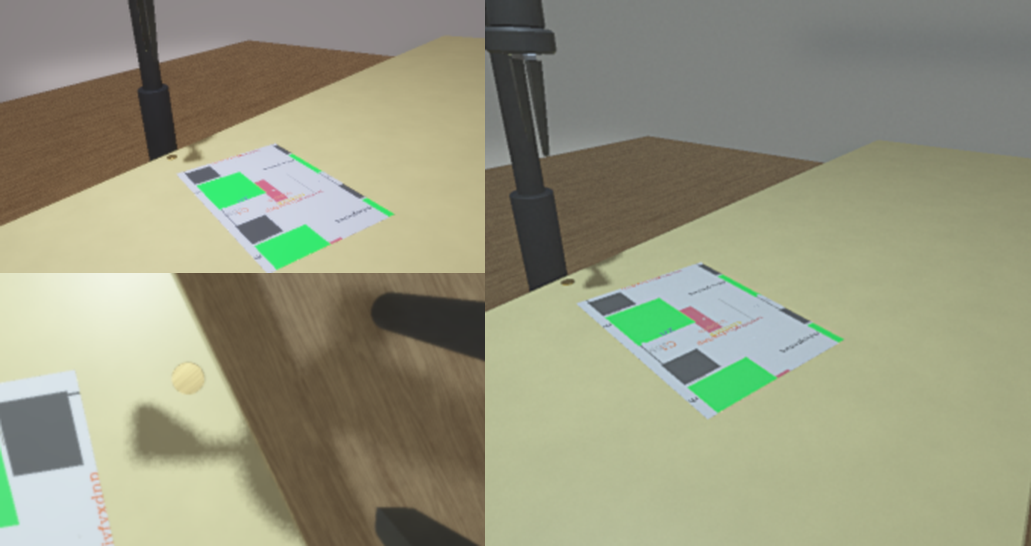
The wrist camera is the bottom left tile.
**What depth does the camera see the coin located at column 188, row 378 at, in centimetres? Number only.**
30.9

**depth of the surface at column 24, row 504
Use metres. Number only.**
0.325

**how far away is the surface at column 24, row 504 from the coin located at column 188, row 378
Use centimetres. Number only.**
13.7

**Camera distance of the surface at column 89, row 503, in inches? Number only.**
12.9

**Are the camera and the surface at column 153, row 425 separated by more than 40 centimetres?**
No

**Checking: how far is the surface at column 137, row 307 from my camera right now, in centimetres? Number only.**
29.8

